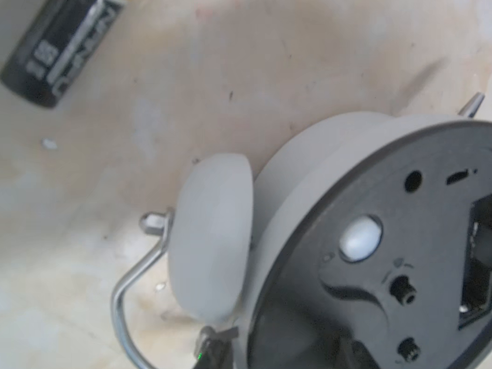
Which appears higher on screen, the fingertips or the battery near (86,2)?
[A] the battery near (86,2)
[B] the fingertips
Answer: A
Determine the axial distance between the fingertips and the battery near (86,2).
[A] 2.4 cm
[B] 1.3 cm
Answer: A
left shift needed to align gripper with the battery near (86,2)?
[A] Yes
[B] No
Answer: A
